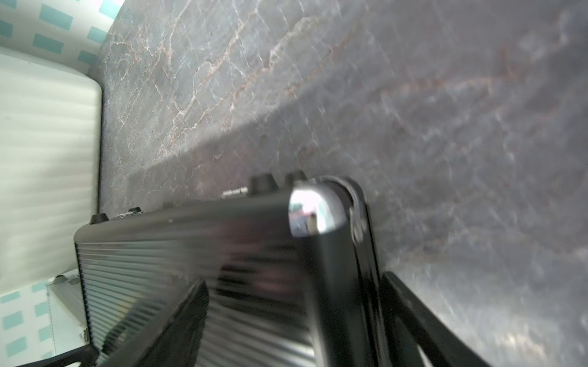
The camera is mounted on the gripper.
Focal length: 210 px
Pixel (521, 296) lies at roughly 9 centimetres from the camera.
Going straight from pixel (383, 288) to pixel (521, 296) covers 6 centimetres.
distance from pixel (458, 167) to pixel (117, 161) is roughly 40 centimetres
Of pixel (117, 161) and pixel (383, 288), the one nearer the lens is pixel (383, 288).
In camera coordinates, pixel (421, 168) has a depth of 11 centimetres.
distance from pixel (462, 17) to pixel (504, 43) is roughly 2 centimetres
From the lens, pixel (458, 167) is about 10 centimetres away.
